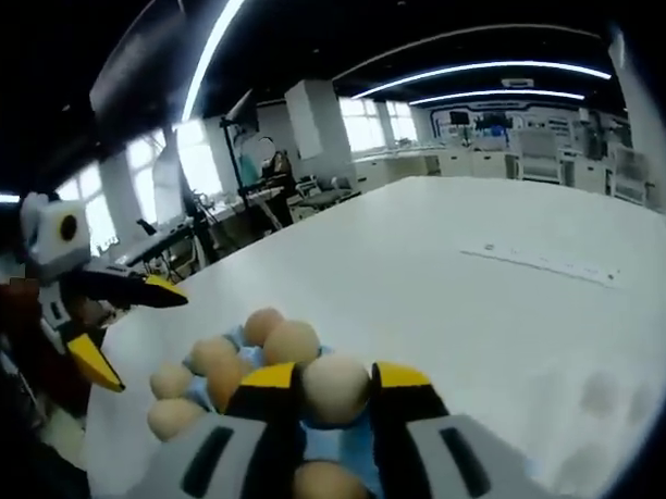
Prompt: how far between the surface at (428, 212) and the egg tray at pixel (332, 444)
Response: 47.5 cm

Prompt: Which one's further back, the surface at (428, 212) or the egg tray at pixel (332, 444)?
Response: the surface at (428, 212)

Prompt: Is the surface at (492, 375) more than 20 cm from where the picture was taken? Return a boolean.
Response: false

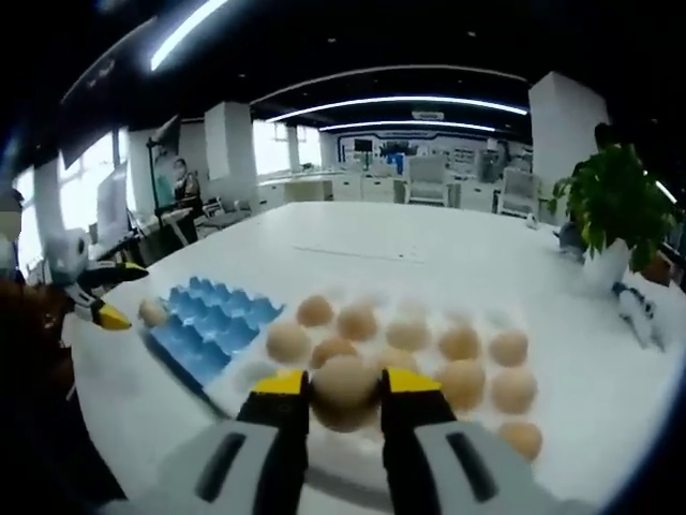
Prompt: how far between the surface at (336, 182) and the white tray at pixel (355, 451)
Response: 290.2 cm

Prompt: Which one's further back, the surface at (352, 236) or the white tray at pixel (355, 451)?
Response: the surface at (352, 236)

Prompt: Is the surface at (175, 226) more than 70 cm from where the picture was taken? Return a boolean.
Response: true

